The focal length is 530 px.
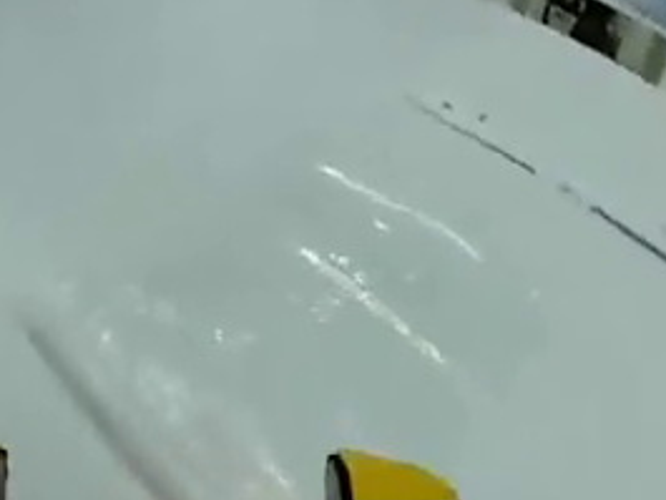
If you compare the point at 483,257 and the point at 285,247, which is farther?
the point at 483,257

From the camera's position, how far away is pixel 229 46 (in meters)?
0.474

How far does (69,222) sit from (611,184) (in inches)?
18.24

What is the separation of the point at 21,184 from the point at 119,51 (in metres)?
0.209

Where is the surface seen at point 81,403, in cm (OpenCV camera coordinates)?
(-9.4, 6.3, 18.5)

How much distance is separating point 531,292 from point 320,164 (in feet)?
0.531

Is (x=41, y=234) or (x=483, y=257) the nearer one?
(x=41, y=234)

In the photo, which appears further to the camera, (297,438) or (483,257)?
(483,257)

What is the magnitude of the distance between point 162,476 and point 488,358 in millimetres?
169

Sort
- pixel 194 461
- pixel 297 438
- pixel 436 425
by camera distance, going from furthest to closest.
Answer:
pixel 436 425 → pixel 297 438 → pixel 194 461

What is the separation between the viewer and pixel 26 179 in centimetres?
26.9

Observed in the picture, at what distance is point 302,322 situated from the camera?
25.0 cm

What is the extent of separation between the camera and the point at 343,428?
0.702ft

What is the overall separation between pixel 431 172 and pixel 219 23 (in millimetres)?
294

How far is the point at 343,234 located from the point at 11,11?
1.487ft

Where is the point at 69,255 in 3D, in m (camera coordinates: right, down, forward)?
(-0.129, 0.004, 0.238)

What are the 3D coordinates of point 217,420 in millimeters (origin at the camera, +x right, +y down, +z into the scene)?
(-42, 68, 200)

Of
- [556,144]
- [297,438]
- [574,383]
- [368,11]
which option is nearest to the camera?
[297,438]

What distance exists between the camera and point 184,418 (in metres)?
0.196

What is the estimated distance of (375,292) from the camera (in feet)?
0.912

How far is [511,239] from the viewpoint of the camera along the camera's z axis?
34.7cm

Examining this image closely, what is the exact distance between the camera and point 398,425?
0.727ft

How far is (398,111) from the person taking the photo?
0.446 metres
